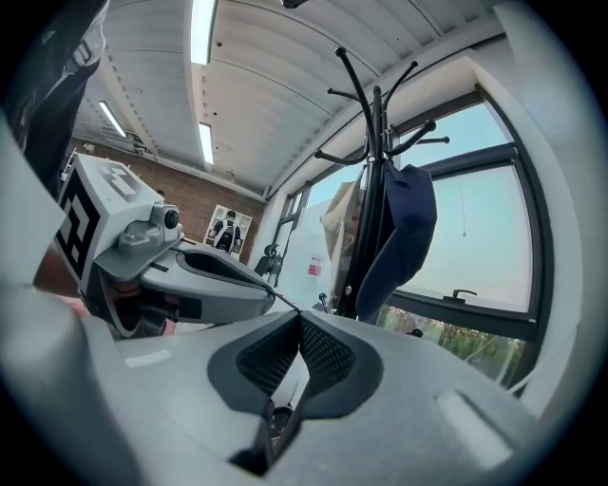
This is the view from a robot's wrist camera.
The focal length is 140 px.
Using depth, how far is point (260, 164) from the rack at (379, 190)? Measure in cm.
320.9 cm.
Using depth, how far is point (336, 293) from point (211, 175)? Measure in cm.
416.9 cm.
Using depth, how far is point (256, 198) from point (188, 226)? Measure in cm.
193.9 cm.
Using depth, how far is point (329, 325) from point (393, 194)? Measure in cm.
19.2 cm.
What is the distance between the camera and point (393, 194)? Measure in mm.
180 mm.
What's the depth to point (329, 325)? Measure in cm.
7.8 cm.
